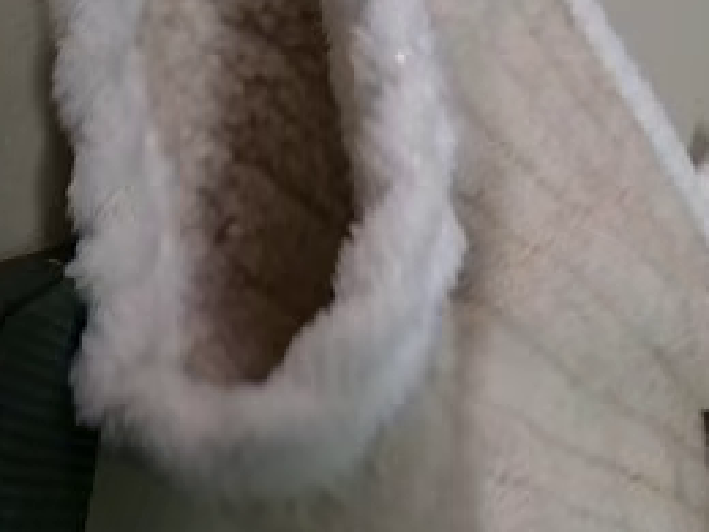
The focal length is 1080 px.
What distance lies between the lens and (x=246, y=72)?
92 millimetres

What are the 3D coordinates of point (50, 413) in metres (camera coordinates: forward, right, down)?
(0.078, -0.022, 0.010)

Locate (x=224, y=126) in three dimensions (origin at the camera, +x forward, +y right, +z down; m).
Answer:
(0.091, -0.011, -0.012)

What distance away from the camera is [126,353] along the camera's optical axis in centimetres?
8.0

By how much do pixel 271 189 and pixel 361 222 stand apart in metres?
0.016

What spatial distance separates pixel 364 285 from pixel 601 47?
107 mm

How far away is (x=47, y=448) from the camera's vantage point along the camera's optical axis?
7.8 centimetres

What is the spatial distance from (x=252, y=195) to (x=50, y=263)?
0.059ft

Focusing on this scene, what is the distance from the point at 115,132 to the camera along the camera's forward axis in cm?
8.7

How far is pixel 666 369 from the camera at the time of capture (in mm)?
196

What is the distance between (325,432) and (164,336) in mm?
16

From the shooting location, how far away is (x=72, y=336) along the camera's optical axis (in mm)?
80

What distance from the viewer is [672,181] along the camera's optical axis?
200 mm

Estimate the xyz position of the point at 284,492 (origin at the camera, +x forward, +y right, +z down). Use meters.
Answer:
(0.078, -0.005, 0.016)

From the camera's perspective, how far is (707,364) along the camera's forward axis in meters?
0.209

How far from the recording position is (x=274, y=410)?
0.076 m

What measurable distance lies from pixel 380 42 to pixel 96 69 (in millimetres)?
24
